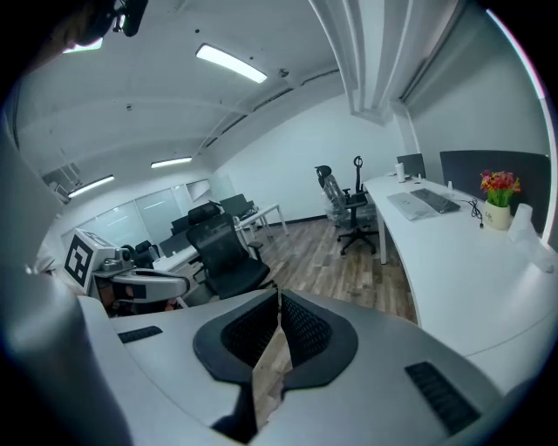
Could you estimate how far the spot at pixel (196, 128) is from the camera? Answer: about 279.4 cm
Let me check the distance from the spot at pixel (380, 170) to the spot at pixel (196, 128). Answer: about 457.0 cm
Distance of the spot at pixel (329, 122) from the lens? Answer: about 219.6 cm
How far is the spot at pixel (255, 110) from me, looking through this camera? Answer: about 280.7 cm
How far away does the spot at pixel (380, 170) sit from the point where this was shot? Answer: about 205.4 cm
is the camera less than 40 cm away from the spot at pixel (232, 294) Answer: no
